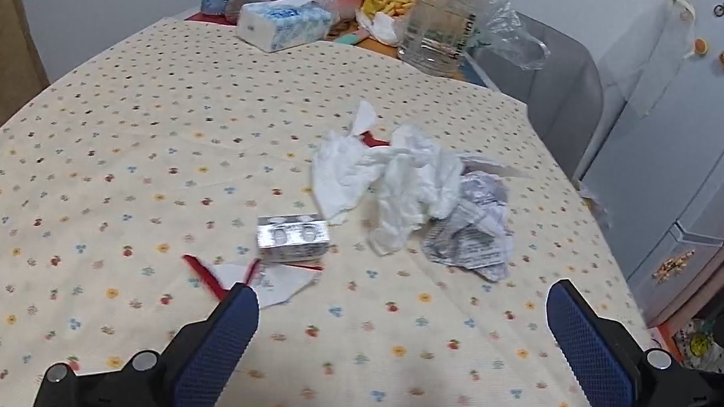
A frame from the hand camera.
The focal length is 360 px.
- which is smaller irl, the silver blister pack or the tissue box at pixel (283, 20)
- the silver blister pack
- To put the crumpled printed paper at pixel (471, 236) where the tissue box at pixel (283, 20) is, should it go right or left in the photo?
- left
- Which way, left or right, should the crumpled printed paper at pixel (471, 236) be dragged across the image to reach the silver blister pack?
- left
- If the tissue box at pixel (283, 20) is your reference, is the torn red-and-white wrapper up or down in this image?
- down
- Depth from the camera, the torn red-and-white wrapper as reference: is the tissue box at pixel (283, 20) closer or farther?
- farther
- In the photo, does the crumpled printed paper at pixel (471, 236) lie right or left of the torn red-and-white wrapper?
- right
- Depth check: is the silver blister pack closer to or farther from the camera than the tissue box at pixel (283, 20) is? Answer closer or farther.
- closer
